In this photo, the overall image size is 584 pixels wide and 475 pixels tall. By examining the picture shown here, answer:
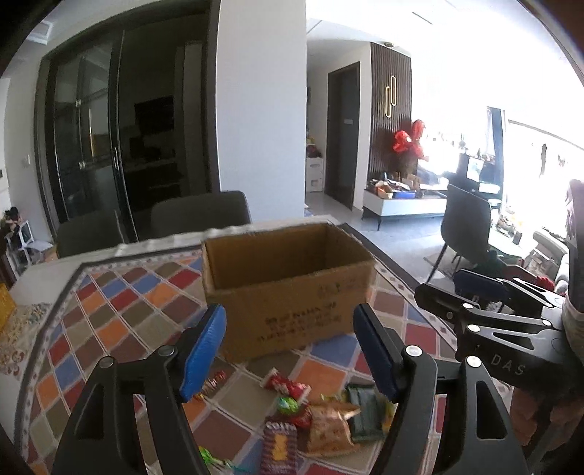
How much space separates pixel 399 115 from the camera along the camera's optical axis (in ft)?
7.217

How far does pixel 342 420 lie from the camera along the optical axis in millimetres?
199

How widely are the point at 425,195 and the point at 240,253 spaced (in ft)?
9.773

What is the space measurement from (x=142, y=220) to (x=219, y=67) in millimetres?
2414

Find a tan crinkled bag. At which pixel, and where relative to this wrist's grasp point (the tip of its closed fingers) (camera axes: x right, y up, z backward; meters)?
(328,428), offset (0.046, -0.172, -0.065)

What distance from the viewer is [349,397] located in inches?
9.60

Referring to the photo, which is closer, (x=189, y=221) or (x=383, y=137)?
(x=189, y=221)

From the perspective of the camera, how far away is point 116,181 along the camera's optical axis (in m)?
1.203

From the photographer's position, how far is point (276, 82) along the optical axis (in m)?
1.167

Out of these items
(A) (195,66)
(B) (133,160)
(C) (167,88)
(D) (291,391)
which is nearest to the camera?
(D) (291,391)

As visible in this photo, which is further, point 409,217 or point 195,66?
point 409,217

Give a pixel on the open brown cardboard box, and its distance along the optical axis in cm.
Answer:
[288, 292], 26.7 cm

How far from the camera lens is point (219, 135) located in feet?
4.060

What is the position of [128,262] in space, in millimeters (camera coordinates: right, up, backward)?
(-492, -43, -558)

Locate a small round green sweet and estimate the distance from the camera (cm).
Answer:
(287, 404), 23.6 cm

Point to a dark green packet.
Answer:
(361, 413)

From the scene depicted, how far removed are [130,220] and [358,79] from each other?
293.2cm

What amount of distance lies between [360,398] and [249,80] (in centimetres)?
157.3

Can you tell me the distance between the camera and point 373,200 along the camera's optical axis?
242.2cm

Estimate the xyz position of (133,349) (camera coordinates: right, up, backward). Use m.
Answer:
(-0.286, -0.185, -0.309)

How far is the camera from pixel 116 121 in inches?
39.83
